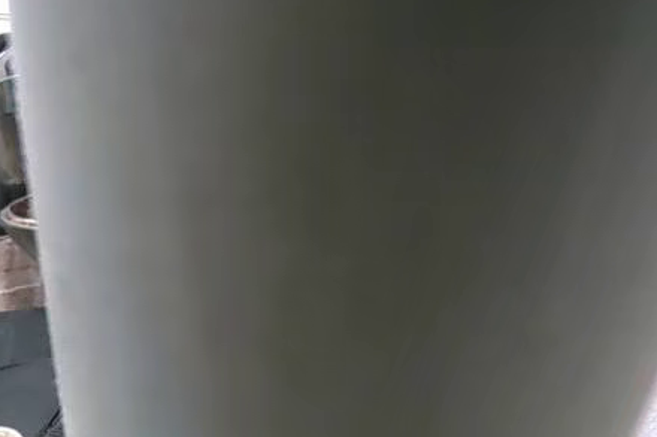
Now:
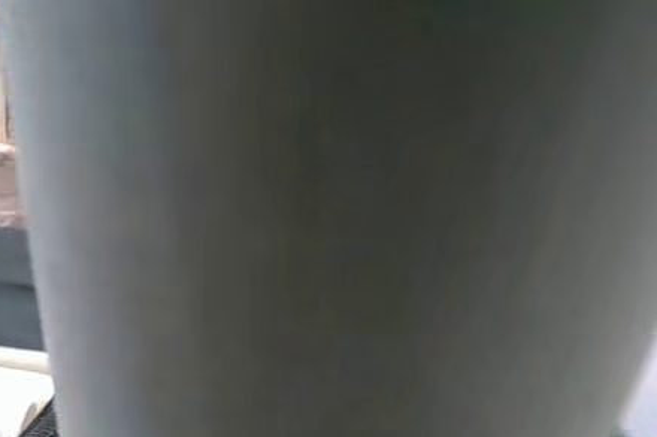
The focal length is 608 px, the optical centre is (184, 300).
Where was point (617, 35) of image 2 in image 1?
out of view
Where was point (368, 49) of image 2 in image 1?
out of view
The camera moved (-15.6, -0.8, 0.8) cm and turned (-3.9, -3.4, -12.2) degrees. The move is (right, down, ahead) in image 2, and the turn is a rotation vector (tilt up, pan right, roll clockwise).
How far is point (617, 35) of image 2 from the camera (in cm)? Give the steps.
Same point in image 1: out of view, so can't triangulate
Depth ≈ 3.6 cm
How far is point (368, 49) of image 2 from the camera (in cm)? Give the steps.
Same point in image 1: out of view, so can't triangulate
Depth ≈ 3.5 cm
